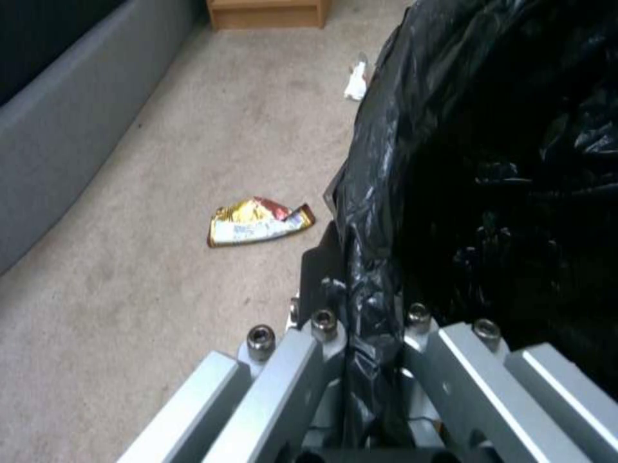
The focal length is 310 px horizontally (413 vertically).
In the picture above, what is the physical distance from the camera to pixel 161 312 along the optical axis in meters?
0.553

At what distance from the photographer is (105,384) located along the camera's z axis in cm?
49.5

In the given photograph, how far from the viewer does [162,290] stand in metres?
0.576

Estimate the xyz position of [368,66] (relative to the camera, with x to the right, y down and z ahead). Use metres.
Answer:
(0.170, -0.355, 0.873)

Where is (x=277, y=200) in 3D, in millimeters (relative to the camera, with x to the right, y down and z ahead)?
(-61, -57, 660)

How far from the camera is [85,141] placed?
729 mm

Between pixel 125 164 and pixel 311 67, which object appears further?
pixel 311 67

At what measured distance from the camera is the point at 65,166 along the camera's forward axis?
692 millimetres

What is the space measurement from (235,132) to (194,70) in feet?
1.069

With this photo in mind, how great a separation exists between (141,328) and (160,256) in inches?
4.67

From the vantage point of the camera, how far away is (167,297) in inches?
22.29

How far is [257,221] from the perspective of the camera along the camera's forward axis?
600 mm

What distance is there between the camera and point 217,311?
53.9 centimetres

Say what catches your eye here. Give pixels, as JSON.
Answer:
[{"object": "liner", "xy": [387, 193]}]

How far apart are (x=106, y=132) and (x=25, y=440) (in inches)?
21.08

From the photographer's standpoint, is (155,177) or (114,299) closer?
(114,299)

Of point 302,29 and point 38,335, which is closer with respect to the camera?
point 38,335

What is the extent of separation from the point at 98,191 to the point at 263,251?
45.0cm
